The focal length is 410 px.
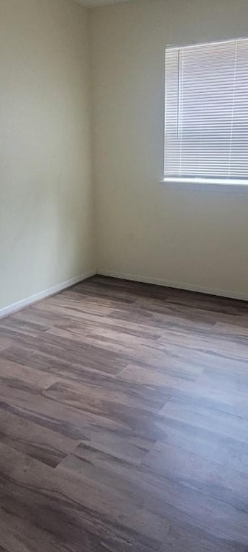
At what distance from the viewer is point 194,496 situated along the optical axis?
156 cm

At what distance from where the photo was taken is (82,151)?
384 cm

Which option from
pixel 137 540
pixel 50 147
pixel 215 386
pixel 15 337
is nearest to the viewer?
pixel 137 540

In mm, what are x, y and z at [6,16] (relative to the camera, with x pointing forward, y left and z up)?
(2868, 804, 1772)

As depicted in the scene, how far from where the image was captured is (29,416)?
6.72ft

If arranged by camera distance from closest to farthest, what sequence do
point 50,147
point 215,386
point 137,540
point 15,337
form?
point 137,540, point 215,386, point 15,337, point 50,147

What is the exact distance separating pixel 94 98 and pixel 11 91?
1.01 meters

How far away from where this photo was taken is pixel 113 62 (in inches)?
143

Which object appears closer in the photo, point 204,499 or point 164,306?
point 204,499

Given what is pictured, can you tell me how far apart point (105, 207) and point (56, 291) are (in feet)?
3.15

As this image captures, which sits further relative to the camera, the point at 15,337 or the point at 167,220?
the point at 167,220

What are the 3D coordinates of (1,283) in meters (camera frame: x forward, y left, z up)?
(3.22, 0.95, -0.06)

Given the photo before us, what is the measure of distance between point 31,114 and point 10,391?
211 cm

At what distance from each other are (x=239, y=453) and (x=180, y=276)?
7.03ft

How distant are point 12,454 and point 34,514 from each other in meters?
0.34

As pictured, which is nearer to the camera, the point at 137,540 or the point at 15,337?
the point at 137,540

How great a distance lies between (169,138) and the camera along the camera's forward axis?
3520 mm

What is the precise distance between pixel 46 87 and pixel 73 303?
1755 mm

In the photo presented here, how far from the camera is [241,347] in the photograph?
8.86ft

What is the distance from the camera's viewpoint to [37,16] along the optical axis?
3113mm

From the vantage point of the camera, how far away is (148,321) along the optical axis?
10.3ft

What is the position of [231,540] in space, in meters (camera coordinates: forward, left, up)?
(1.39, -0.37, -0.90)

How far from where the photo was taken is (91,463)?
1.74 metres
